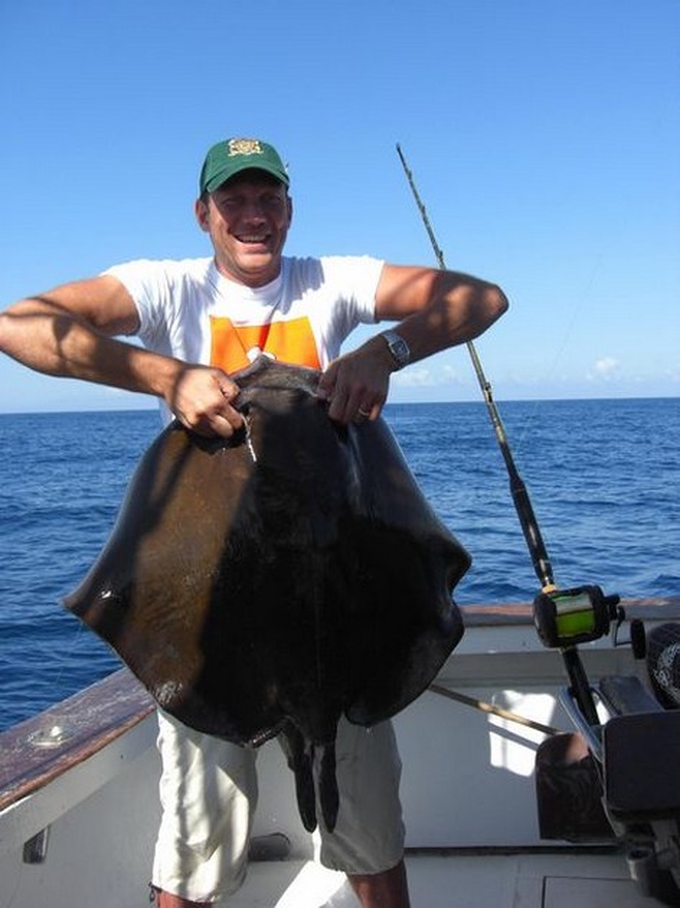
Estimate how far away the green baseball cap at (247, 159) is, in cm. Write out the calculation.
Edge pixels: (199, 179), (287, 170)
Physical size: about 16.8 cm
Size in pixels = sqrt((287 - 199)^2 + (179 - 170)^2) = 88 px
Focal length: about 990 px
Depth = focal length * physical size / size in pixels = 990 * 16.8 / 88 = 189.0 cm
